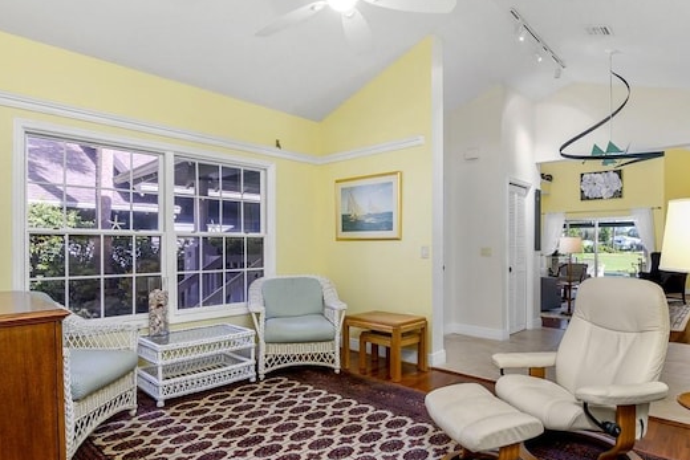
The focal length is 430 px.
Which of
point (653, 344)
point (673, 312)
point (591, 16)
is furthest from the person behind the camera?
point (673, 312)

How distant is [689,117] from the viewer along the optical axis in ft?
16.1

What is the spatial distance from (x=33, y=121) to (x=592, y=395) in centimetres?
392

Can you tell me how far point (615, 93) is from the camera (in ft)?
17.6

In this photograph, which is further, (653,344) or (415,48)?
(415,48)

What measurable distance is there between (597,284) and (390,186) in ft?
7.36

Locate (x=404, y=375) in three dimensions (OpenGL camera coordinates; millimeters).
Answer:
(535, -1323, -3837)

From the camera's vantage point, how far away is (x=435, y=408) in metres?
2.21

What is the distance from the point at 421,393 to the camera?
3381 millimetres

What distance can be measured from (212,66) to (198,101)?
0.40m

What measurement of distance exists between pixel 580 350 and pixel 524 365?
0.37 m

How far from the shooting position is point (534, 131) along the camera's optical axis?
242 inches

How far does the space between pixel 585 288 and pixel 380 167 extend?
7.87 ft

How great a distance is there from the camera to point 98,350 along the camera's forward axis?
289cm

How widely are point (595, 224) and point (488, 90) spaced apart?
7.19m

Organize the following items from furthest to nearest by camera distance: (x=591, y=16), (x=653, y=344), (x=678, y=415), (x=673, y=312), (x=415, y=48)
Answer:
(x=673, y=312) → (x=415, y=48) → (x=591, y=16) → (x=678, y=415) → (x=653, y=344)

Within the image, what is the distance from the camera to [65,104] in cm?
328

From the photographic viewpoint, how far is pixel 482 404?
218 cm

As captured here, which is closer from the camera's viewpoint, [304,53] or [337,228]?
[304,53]

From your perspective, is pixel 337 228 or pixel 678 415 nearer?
pixel 678 415

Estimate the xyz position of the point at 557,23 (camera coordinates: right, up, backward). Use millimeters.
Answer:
(1877, 1820, -3814)

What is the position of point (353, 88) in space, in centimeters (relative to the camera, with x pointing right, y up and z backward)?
(9, 152, -466)

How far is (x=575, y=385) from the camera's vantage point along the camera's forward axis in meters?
2.48
